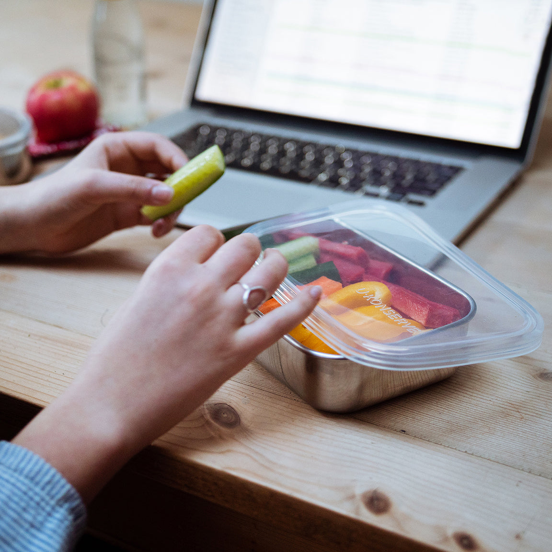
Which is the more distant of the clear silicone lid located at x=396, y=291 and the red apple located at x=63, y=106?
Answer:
The red apple.
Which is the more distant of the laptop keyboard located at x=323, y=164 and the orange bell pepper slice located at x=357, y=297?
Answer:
The laptop keyboard.
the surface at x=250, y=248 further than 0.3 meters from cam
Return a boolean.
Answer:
True
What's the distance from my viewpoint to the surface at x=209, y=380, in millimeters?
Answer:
462 millimeters.
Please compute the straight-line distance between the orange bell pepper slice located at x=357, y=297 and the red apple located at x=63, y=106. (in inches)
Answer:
18.1 inches.
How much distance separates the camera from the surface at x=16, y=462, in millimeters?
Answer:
437 millimeters.
